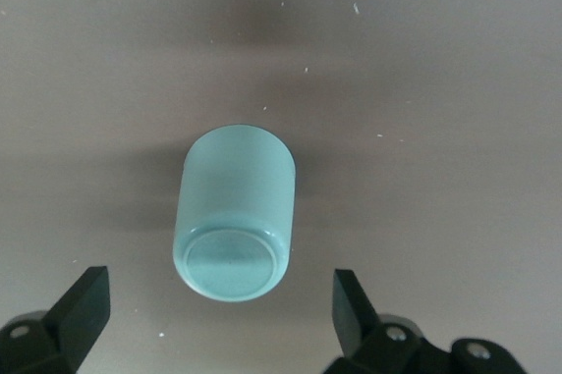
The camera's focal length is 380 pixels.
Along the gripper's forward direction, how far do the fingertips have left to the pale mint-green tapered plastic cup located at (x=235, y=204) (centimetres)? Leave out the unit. 1.9
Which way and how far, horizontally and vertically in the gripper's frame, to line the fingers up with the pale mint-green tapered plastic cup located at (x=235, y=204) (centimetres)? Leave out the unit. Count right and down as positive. 0.4, -2.7
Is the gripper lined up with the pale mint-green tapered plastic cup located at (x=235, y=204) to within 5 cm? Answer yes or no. Yes.
